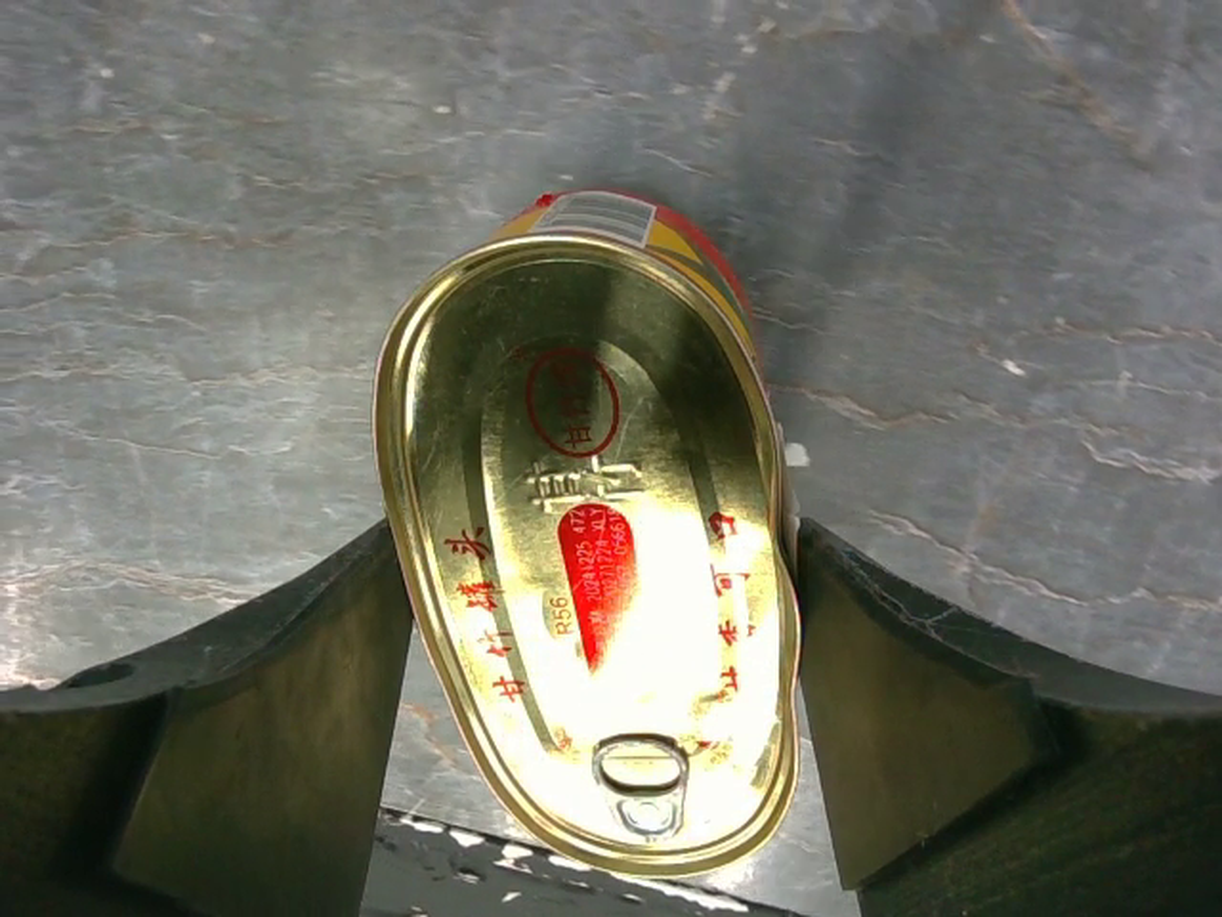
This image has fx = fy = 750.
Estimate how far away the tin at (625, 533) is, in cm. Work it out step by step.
Actual span ≈ 6.8 cm
Edges: (409, 590), (788, 490)
Span in the image = √((788 - 409)² + (590 - 490)²) = 392 px
Depth = focal length × actual span / span in the image = 750 × 6.8 / 392 = 13.0 cm
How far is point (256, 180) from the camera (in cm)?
16.2
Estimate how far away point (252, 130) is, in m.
0.158
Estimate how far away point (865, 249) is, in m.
0.166
